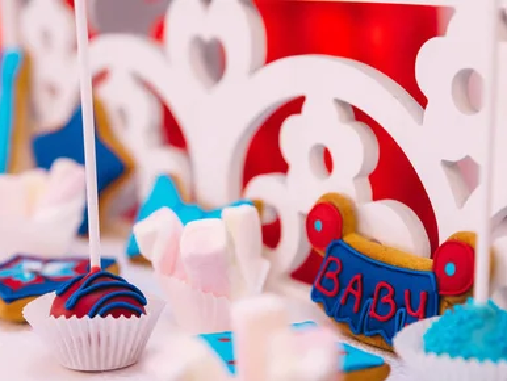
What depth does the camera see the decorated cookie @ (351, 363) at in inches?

21.8

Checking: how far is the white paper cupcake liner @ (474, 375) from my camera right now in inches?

20.9

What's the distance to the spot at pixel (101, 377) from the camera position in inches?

23.1

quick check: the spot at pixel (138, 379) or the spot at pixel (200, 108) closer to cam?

spot at pixel (138, 379)

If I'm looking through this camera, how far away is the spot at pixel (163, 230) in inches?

24.7

